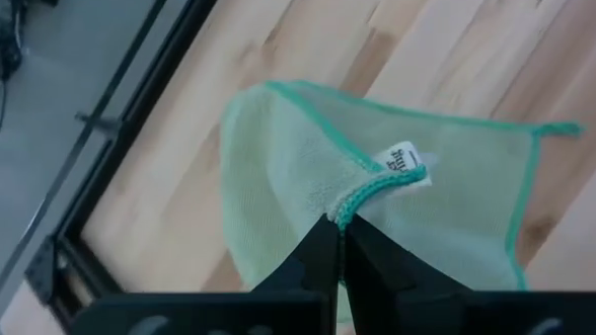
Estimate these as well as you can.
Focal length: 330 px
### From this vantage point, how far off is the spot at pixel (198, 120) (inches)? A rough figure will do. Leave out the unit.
15

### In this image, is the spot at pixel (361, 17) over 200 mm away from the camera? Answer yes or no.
yes

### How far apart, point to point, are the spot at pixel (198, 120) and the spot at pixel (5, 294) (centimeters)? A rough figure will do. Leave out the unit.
241

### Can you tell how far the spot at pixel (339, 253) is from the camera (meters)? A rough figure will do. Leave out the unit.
0.08

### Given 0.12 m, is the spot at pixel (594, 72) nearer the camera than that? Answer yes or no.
no

